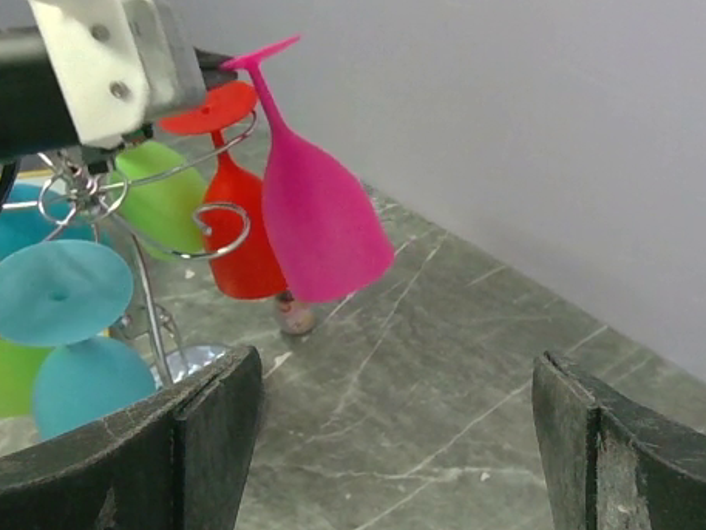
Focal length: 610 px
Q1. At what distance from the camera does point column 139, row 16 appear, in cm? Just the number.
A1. 22.7

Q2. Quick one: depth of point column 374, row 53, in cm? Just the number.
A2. 72.2

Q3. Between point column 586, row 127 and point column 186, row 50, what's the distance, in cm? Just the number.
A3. 44.9

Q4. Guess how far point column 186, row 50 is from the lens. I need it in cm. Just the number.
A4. 24.4

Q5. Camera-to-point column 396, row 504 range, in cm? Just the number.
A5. 59.8

